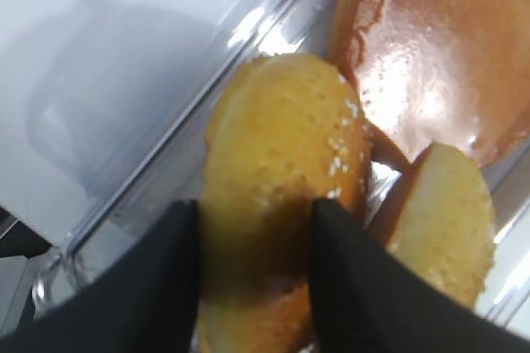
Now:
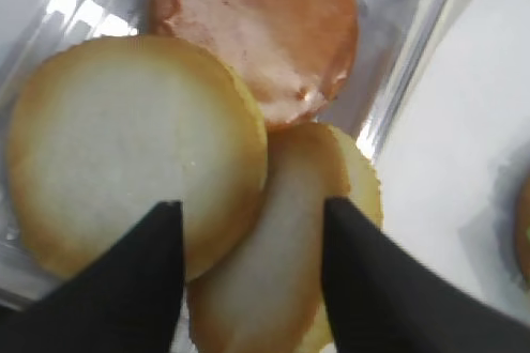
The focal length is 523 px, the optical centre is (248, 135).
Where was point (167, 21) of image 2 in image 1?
[363, 34]
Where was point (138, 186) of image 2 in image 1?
hidden
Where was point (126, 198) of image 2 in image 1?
hidden
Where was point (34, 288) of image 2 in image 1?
hidden
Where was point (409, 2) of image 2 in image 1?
out of view
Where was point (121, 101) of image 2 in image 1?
hidden
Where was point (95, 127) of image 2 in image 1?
hidden
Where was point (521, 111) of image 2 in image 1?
out of view
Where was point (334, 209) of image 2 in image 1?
on the gripper
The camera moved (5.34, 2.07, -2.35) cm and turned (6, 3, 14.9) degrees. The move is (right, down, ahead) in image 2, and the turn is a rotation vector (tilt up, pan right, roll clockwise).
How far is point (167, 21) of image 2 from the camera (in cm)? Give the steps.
In image 1: (363, 34)
Lens distortion: small
With the camera's turn undone = (363, 34) rotated by (-6, -3, -14.9) degrees = (311, 68)
Disparity in x = 311 - 167 = 144 px
Pixels from centre = 311 - 248 = 63 px
Depth = (focal length × move right - pixels from centre × move ahead) / disparity = (523 × 5.34 - 63 × (-2.35)) / 144 = (2792.82 - (-148.05)) / 144 = 2940.87 / 144 = 20.4 cm
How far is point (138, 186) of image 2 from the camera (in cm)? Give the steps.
In image 1: hidden, so can't triangulate
Estimated depth ≈ 18.1 cm
